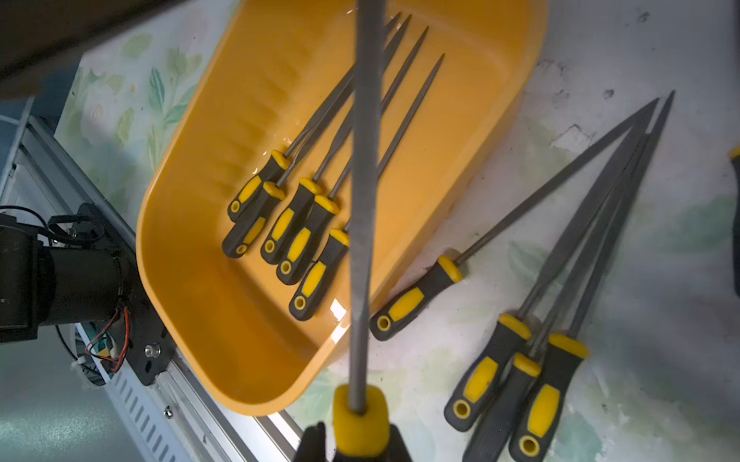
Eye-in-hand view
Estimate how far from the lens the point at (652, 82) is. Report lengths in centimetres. 18.0 cm
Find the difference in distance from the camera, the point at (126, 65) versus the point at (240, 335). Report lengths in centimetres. 12.0 cm
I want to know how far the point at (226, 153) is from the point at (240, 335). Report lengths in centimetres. 11.8 cm
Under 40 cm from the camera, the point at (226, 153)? yep
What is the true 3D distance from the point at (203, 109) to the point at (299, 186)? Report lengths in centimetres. 7.4 cm
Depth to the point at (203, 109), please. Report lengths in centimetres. 21.2 cm
